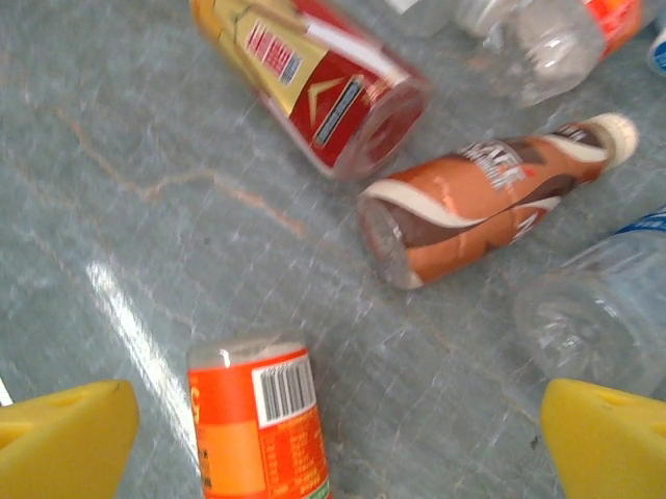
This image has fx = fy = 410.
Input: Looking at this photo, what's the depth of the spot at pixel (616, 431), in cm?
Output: 7.0 cm
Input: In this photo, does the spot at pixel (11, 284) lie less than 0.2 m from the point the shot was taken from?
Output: nope
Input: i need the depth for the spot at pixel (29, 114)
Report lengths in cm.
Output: 27.0 cm
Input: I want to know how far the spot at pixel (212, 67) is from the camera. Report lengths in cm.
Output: 27.6 cm
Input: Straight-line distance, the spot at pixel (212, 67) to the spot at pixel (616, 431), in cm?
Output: 29.0 cm
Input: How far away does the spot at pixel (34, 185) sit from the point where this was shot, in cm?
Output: 25.9 cm
